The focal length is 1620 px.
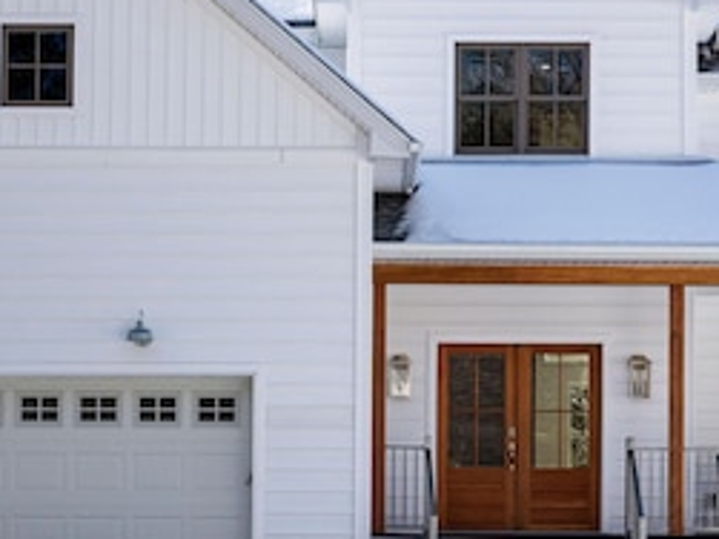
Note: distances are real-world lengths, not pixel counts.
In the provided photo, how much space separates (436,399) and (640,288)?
240 cm

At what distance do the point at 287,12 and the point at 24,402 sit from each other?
6256mm

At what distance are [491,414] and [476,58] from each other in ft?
12.7

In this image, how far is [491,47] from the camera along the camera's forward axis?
17518 millimetres

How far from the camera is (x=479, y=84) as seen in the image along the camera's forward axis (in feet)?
57.7

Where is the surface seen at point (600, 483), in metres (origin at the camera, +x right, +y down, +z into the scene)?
(2.51, 2.22, 16.85)

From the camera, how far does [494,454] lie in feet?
55.3

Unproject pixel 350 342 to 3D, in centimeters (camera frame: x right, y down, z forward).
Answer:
(-7, 64, 1422)

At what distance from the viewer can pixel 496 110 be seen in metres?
17.6

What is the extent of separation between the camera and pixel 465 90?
57.6 feet

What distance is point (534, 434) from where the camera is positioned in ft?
55.4

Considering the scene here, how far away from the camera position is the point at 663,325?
1684 centimetres

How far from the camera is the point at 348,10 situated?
17456 millimetres

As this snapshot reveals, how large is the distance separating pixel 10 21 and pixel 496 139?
5.70 m

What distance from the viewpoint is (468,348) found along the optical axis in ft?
55.5

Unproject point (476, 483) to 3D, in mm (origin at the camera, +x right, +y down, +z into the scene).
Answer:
(1224, 2219, 16834)

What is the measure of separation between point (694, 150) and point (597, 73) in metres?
1.36
